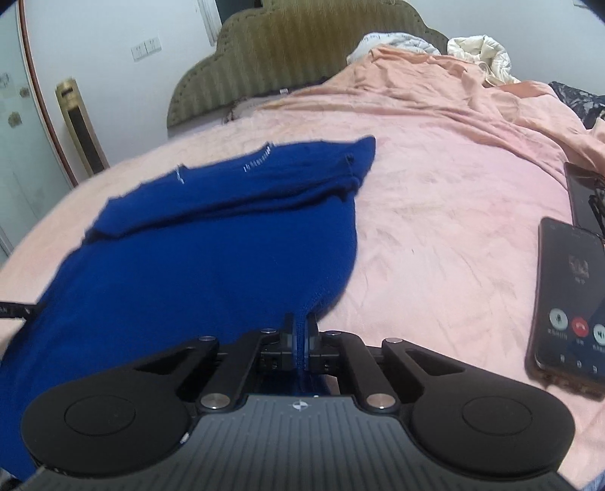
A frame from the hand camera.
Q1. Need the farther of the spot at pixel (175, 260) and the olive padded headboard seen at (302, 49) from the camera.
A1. olive padded headboard seen at (302, 49)

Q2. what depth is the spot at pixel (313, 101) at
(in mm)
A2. 617

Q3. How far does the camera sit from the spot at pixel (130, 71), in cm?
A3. 112.9

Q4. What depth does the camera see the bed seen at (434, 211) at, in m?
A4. 0.228

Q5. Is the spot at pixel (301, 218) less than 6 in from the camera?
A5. No.

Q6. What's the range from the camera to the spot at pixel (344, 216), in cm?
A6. 23.8

